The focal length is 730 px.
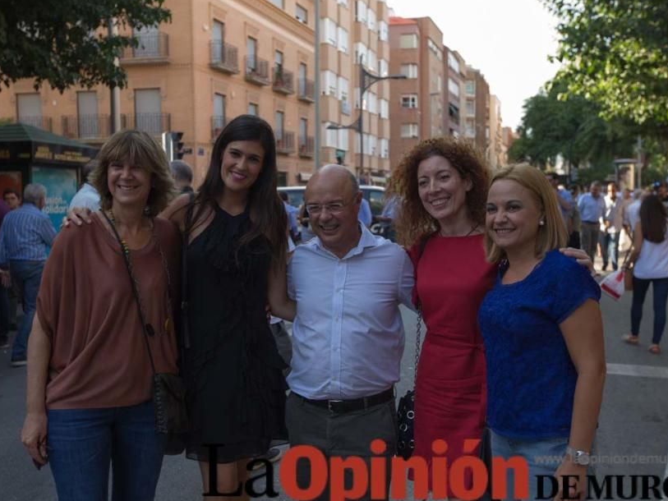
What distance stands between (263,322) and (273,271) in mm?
204

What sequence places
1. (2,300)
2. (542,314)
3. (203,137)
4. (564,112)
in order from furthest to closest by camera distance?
(564,112), (203,137), (2,300), (542,314)

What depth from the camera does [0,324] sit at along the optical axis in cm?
903

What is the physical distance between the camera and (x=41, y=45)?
11545 millimetres

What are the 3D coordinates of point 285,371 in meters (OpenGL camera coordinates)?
(-0.26, -0.65, -3.93)

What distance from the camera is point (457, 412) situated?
8.85 feet

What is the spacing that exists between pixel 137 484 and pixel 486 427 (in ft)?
4.19

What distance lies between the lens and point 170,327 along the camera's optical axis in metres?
2.68

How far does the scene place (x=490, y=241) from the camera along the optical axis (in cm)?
261

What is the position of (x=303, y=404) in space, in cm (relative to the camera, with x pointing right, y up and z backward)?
(-11, -58, -274)

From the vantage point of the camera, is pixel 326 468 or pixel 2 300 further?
pixel 2 300

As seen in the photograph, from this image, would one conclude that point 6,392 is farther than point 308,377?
Yes

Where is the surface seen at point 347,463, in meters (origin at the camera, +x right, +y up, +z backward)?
(0.05, -0.77, -2.65)

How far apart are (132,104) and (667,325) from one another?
25.5 m

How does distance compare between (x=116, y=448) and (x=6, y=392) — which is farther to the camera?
(x=6, y=392)

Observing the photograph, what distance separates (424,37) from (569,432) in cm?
6487

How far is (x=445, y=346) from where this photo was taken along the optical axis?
2712mm

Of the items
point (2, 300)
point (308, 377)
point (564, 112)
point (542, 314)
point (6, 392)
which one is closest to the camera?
point (542, 314)

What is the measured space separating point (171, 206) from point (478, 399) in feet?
4.65

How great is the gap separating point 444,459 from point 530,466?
0.44 metres

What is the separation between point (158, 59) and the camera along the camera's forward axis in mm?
29756

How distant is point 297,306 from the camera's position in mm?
2837

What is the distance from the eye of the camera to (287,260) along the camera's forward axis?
292 cm
